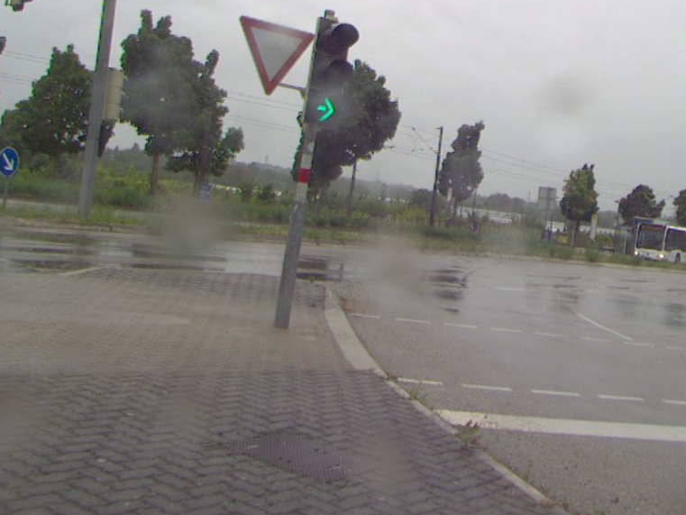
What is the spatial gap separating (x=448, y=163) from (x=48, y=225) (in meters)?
61.3

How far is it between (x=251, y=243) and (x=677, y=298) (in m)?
11.6

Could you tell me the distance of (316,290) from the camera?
13163 millimetres

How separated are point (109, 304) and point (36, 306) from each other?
97 centimetres

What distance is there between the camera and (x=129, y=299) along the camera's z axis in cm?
1066

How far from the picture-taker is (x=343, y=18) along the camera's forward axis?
9.46 m

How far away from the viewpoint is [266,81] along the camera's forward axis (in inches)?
375

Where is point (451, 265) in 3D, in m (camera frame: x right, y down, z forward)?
(3.01, 0.21, 24.37)

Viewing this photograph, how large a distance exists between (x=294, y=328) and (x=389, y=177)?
1.94 meters

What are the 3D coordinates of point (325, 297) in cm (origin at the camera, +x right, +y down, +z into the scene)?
(-19, 52, 1252)

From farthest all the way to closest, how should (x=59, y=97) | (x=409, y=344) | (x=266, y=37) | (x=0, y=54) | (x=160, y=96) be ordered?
(x=59, y=97), (x=160, y=96), (x=0, y=54), (x=409, y=344), (x=266, y=37)

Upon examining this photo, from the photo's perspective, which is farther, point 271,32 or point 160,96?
point 160,96

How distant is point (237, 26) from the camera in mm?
9378

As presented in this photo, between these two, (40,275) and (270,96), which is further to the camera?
(40,275)

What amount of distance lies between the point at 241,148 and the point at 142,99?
65.8 feet

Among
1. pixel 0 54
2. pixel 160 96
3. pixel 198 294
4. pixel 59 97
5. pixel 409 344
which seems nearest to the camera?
pixel 409 344

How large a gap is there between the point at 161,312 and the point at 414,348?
2.74m

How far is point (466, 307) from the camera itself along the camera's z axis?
49.1ft

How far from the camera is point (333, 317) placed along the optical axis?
11652 millimetres

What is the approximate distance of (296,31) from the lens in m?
9.59

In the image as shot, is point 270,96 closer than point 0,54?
Yes

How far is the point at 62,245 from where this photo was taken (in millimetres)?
16610

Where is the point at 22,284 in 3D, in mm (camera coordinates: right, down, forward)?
(-3612, 275, 10922)
